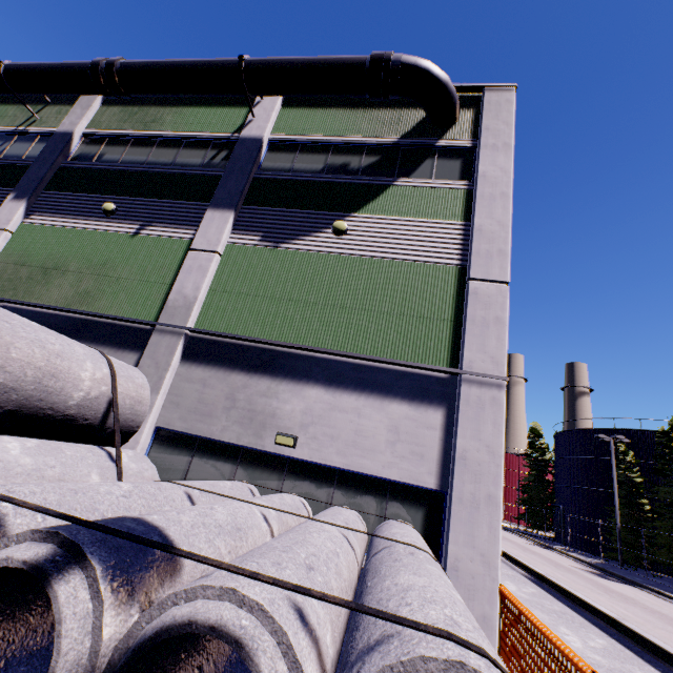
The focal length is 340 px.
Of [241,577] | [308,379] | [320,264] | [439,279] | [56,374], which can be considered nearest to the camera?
[241,577]

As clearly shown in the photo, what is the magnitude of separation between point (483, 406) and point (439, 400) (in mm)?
924

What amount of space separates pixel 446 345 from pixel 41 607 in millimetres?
7652

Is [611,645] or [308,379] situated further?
[611,645]

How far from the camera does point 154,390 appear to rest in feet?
27.7

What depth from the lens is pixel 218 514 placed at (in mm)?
3410

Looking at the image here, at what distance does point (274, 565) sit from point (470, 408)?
6091 millimetres

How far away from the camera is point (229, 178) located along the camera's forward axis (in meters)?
11.0

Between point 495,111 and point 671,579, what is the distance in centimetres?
3665

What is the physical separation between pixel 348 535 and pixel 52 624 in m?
2.96

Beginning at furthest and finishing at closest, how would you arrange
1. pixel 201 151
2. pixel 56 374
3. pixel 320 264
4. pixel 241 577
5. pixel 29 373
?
pixel 201 151 → pixel 320 264 → pixel 56 374 → pixel 29 373 → pixel 241 577

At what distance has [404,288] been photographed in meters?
8.88

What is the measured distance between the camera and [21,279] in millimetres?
10797

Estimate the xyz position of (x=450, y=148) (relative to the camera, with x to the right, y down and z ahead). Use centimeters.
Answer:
(363, -597, 1070)

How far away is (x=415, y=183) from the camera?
402 inches

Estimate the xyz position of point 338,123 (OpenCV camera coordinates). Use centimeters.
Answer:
(5, -741, 1170)

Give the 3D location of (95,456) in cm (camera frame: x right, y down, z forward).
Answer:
(-410, 204, 571)

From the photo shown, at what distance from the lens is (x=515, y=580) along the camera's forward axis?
573 inches

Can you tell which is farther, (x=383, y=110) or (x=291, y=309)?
(x=383, y=110)

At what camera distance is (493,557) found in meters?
6.24

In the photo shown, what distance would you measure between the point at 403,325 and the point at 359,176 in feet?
17.5

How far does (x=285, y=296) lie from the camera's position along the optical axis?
9266 millimetres

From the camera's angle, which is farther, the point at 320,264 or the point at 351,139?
the point at 351,139
